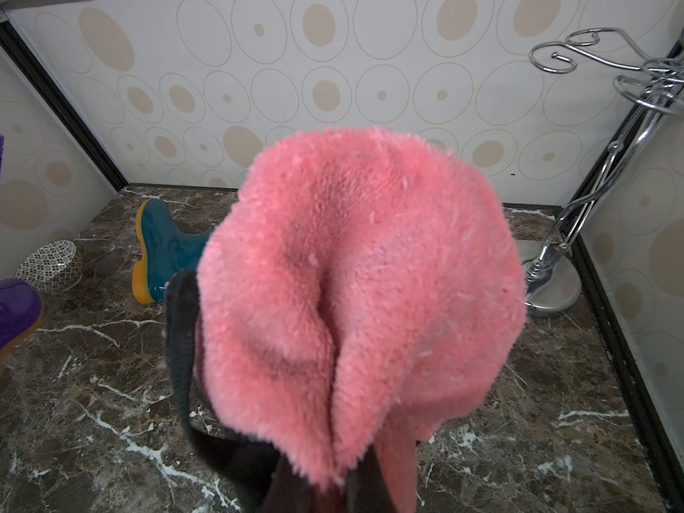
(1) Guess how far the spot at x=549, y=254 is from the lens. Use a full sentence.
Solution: The distance from the camera to the spot at x=549, y=254 is 0.505 meters.
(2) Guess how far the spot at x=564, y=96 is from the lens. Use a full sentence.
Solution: The distance from the camera to the spot at x=564, y=96 is 0.514 meters.
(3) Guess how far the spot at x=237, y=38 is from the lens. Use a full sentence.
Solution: The distance from the camera to the spot at x=237, y=38 is 0.523 meters.
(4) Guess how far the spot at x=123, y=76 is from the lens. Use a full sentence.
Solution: The distance from the camera to the spot at x=123, y=76 is 0.609 meters.
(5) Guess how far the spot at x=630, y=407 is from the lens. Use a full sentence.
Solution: The distance from the camera to the spot at x=630, y=407 is 0.417 meters.
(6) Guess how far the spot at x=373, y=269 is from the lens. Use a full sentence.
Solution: The distance from the camera to the spot at x=373, y=269 is 0.075 meters.
